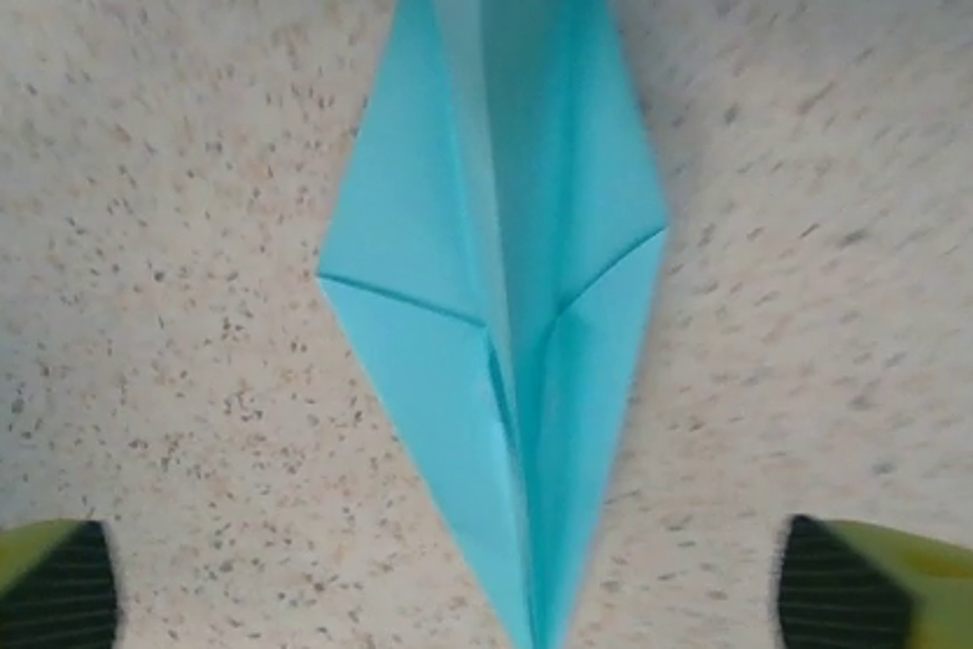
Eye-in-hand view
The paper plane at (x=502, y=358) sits 141 mm from the gripper's fingertips.
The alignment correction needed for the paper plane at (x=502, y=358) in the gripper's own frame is 15 mm right and 61 mm down.
